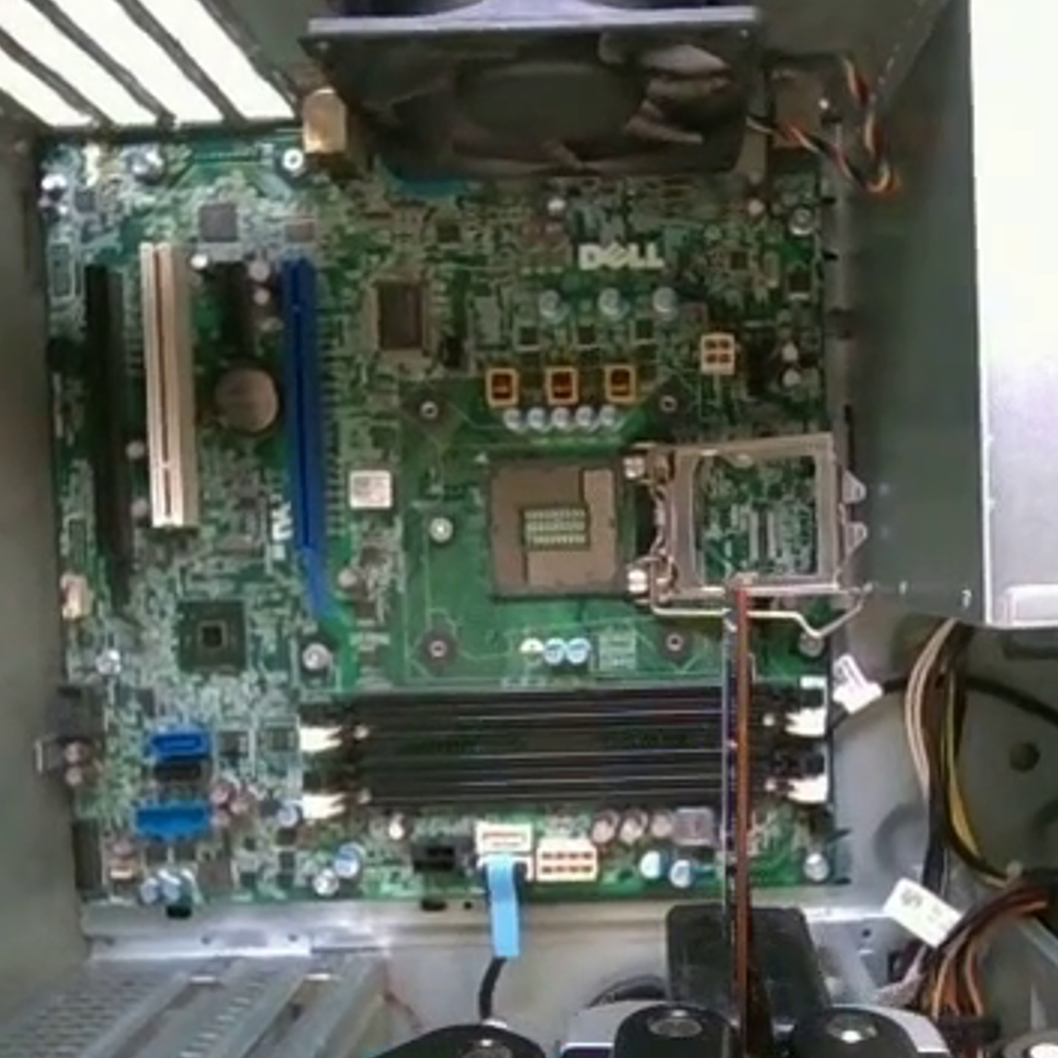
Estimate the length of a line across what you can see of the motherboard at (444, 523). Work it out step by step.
Physical size: about 24.7 cm
Opposite edges: (62, 522), (847, 526)
Size in the image = sqrt((847 - 62)^2 + (526 - 522)^2) = 785 px
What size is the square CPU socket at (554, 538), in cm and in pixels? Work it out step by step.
Physical size: about 4.1 cm
Opposite edges: (554, 463), (554, 591)
Size in the image = 591 - 463 = 128 px
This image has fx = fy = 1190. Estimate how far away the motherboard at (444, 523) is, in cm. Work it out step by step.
Distance = focal length * physical size / size in the image = 1190 * 24.7 / 785 = 37.4 cm
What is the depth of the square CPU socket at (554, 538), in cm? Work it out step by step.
Distance = focal length * physical size / size in the image = 1190 * 4.1 / 128 = 38.1 cm
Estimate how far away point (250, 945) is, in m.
0.40
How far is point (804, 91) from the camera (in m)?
0.32
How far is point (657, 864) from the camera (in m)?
0.38
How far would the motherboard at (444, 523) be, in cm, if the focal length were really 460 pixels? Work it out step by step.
Distance = focal length * physical size / size in the image = 460 * 24.7 / 785 = 14.5 cm
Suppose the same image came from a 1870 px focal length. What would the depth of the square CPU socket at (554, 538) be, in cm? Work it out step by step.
Distance = focal length * physical size / size in the image = 1870 * 4.1 / 128 = 59.9 cm
